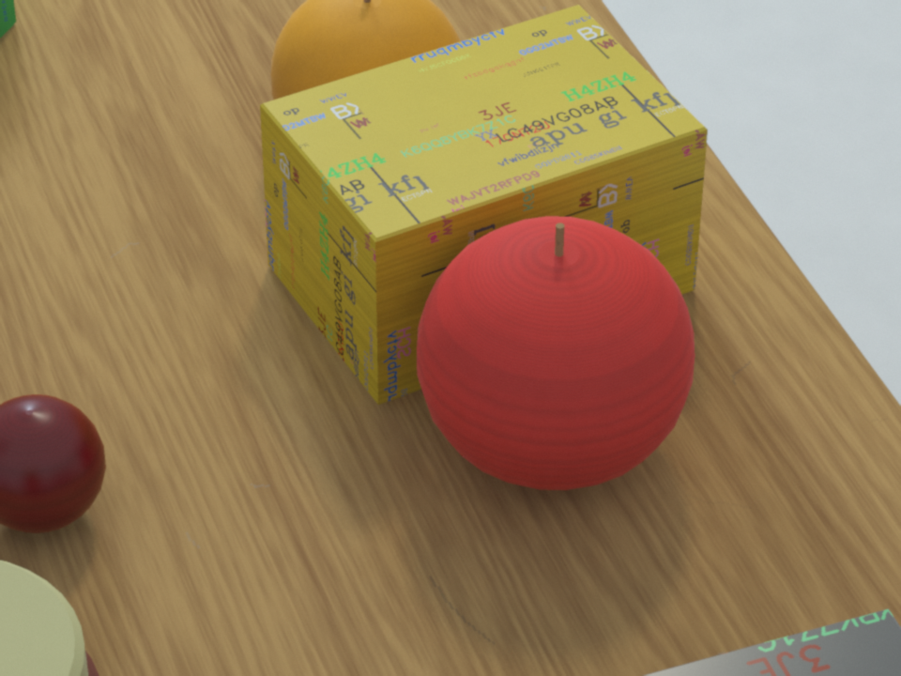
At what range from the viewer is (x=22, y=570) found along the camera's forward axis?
640mm

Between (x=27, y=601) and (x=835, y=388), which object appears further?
(x=835, y=388)

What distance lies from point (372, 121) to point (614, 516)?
0.470 feet

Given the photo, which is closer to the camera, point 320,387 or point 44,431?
point 44,431

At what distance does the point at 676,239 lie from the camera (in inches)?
34.11

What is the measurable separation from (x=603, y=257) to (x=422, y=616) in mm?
113

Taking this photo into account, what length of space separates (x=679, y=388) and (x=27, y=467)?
0.186 meters

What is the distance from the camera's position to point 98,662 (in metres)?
0.764

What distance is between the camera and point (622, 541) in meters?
0.800

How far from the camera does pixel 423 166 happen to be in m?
0.827

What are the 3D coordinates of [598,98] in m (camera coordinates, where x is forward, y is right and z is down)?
(0.854, 0.046, -0.074)

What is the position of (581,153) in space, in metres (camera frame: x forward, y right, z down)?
(0.833, 0.039, -0.056)

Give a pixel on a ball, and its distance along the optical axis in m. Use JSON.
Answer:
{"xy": [47, 463], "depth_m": 0.776}

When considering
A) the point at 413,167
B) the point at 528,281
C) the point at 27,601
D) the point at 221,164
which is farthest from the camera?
the point at 221,164

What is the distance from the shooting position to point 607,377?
76.9 cm

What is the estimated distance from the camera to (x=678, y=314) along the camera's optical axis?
2.586ft

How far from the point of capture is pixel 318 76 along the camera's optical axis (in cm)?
89.4

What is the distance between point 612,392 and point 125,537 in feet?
0.489
